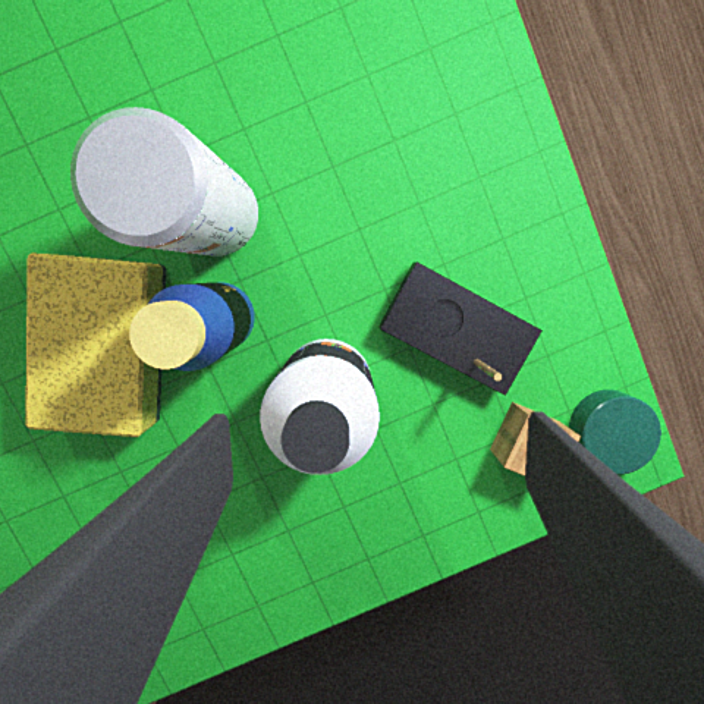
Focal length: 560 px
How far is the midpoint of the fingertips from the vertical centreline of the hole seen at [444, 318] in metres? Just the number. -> 0.053
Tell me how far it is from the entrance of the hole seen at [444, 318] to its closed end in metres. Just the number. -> 0.003
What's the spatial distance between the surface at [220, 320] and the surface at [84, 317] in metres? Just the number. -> 0.099
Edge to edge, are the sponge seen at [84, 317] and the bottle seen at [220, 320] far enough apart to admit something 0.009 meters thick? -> Yes
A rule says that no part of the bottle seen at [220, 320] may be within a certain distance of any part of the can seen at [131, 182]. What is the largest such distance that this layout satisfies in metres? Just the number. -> 0.016
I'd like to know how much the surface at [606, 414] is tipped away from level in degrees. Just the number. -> 1
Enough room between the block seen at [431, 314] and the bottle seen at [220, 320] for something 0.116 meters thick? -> No
